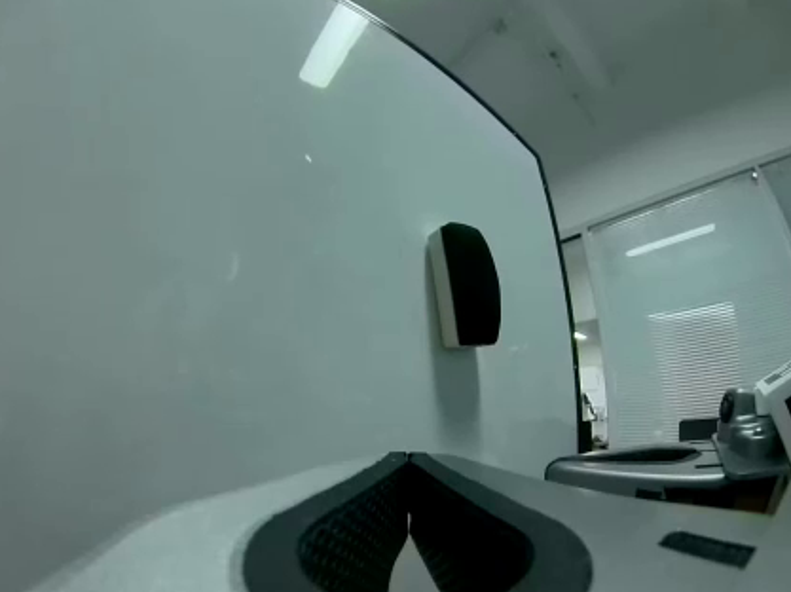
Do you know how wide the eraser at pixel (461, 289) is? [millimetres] approx. 60 mm
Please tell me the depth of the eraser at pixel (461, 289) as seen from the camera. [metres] approx. 0.238 m
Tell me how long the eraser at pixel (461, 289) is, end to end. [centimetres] approx. 10.8 cm
